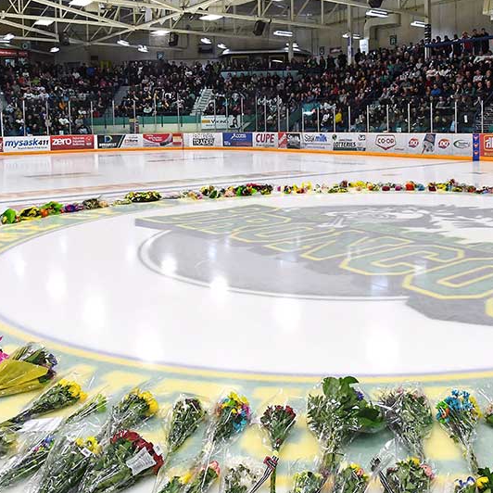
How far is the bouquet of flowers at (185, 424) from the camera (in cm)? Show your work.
Opposite edges: (201, 400), (164, 454)
Actual span: about 35.1 cm
Span in the image = sqrt((201 - 164)^2 + (454 - 400)^2) = 65 px
Focal length: about 700 px
Distance from the camera = focal length * actual span / span in the image = 700 * 35.1 / 65 = 378.0 cm
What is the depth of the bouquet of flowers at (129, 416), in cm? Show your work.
Opposite edges: (101, 435), (156, 400)
Actual span: about 36.9 cm
Span in the image = sqrt((156 - 101)^2 + (435 - 400)^2) = 65 px
Distance from the camera = focal length * actual span / span in the image = 700 * 36.9 / 65 = 397.4 cm
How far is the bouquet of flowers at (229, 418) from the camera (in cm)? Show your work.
Opposite edges: (207, 442), (250, 409)
Actual span: about 30.0 cm
Span in the image = sqrt((250 - 207)^2 + (442 - 409)^2) = 54 px
Distance from the camera = focal length * actual span / span in the image = 700 * 30.0 / 54 = 388.9 cm
